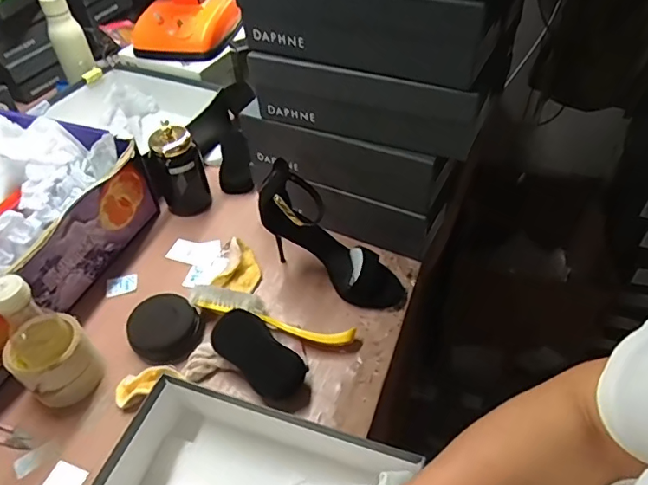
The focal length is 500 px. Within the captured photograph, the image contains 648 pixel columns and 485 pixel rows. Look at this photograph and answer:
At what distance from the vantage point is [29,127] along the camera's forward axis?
79.8 cm

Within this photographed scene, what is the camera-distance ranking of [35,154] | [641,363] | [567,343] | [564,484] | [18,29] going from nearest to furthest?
1. [641,363]
2. [564,484]
3. [35,154]
4. [18,29]
5. [567,343]

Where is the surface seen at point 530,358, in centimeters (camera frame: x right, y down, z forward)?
(52.5, 29.6, 127.6)

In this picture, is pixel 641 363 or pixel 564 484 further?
pixel 564 484

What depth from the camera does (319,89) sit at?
2.065ft

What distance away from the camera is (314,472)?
21.55 inches

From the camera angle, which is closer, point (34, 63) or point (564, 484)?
point (564, 484)

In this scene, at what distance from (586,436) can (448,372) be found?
100.7 centimetres

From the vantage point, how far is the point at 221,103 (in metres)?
0.967

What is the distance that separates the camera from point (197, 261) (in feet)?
2.552

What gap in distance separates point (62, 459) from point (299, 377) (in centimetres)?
28.9

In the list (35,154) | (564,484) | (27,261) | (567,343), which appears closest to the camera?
(564,484)

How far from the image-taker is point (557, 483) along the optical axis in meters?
0.349

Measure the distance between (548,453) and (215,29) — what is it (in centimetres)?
92.8

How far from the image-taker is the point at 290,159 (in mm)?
737

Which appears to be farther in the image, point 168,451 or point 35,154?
point 35,154

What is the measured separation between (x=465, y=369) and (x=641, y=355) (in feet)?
3.416

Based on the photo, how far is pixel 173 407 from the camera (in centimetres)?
60.0

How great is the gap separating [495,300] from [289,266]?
2.183 ft

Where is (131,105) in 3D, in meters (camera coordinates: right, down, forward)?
(-0.393, -0.280, 1.024)

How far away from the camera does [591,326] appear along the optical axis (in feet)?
4.014

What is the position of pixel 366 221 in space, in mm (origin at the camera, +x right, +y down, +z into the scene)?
(64, -32, 751)

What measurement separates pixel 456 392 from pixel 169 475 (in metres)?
0.933
